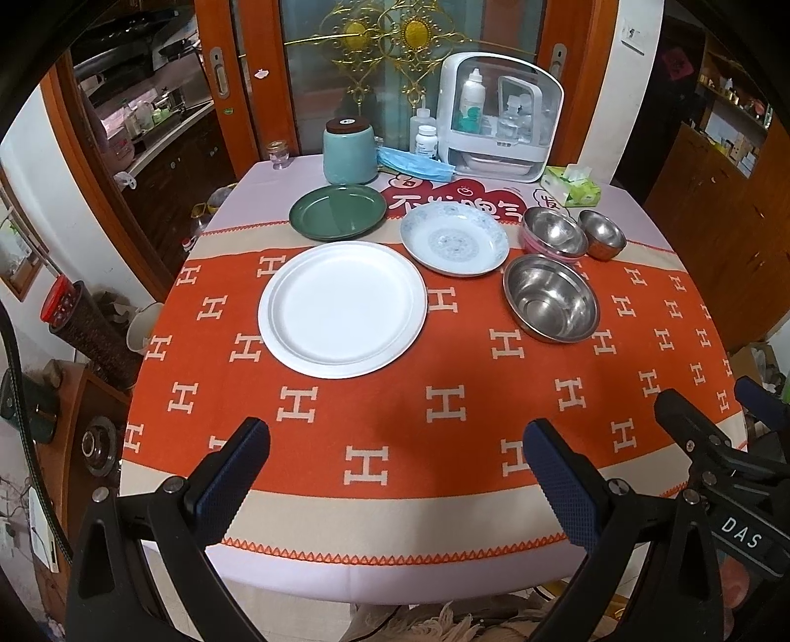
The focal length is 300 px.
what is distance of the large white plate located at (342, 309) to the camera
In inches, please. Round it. 16 inches.
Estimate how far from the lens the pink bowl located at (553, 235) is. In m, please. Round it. 0.45 metres.
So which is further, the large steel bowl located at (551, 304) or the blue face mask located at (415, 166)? The blue face mask.
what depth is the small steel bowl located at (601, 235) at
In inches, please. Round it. 19 inches.
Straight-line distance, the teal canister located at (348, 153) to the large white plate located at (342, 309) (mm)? 337 millimetres.
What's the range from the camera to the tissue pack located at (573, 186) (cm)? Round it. 53 centimetres.
